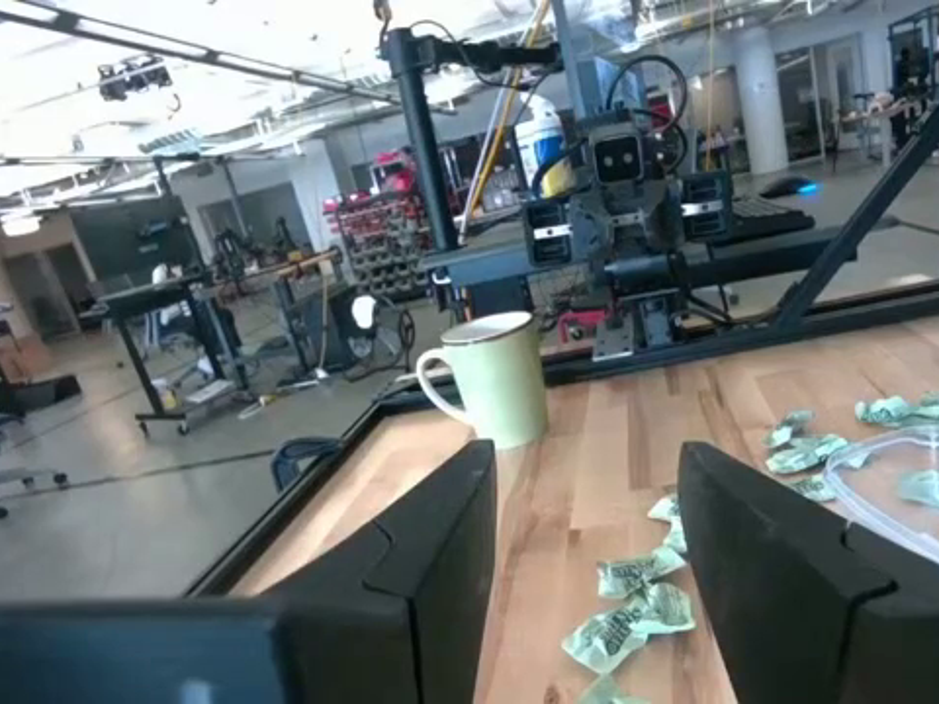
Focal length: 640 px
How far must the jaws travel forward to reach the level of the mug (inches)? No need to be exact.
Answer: approximately 14 inches
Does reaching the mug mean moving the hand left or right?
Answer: left
